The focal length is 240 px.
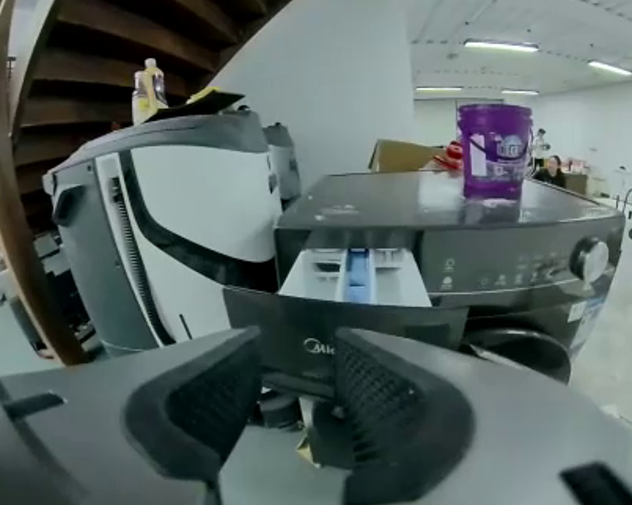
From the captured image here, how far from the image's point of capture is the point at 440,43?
2724 mm

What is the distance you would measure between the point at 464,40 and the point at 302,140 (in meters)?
3.356

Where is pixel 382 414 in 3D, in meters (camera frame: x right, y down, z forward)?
(0.028, 0.067, 0.090)

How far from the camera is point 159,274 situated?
1.715ft

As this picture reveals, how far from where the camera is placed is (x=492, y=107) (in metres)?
0.356

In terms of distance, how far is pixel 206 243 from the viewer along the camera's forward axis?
528 millimetres

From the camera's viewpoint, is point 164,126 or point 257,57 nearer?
point 164,126

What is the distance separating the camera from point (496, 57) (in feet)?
8.886

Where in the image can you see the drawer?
(354, 276)

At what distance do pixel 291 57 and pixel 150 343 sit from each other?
1829mm

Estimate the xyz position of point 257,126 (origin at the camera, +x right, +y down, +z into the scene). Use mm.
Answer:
(-172, -368, 621)

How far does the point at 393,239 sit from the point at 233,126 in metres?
0.485

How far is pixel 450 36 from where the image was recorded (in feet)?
8.303

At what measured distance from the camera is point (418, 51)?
9.973 ft

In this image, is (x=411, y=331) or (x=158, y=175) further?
(x=158, y=175)

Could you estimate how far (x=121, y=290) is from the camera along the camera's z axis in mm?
542

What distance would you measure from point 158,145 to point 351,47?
5.121 feet

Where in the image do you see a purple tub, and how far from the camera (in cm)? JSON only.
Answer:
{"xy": [494, 150], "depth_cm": 39.3}

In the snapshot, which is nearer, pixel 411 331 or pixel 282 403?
pixel 411 331
